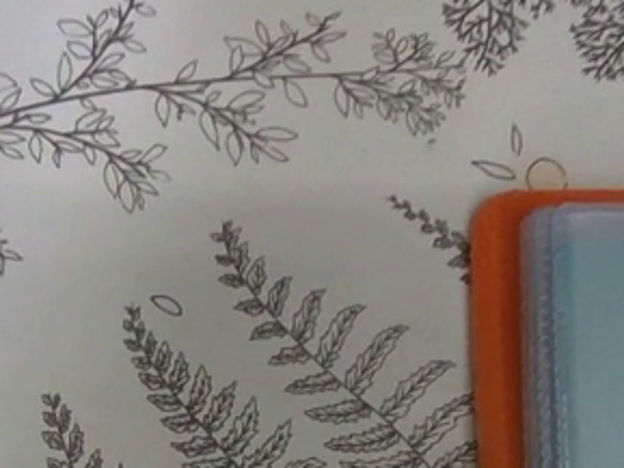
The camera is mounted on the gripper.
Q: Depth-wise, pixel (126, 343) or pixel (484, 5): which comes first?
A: The nearer one is pixel (126, 343).
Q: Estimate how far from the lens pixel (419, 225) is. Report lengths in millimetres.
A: It's 141 mm away.
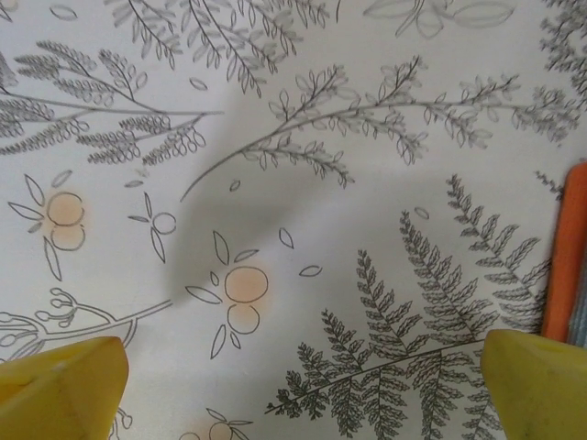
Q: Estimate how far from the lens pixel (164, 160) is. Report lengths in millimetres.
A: It's 108 mm away.
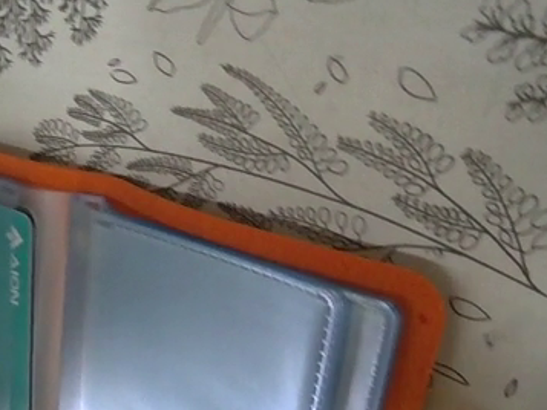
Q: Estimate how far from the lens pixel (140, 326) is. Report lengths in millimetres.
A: It's 116 mm away.
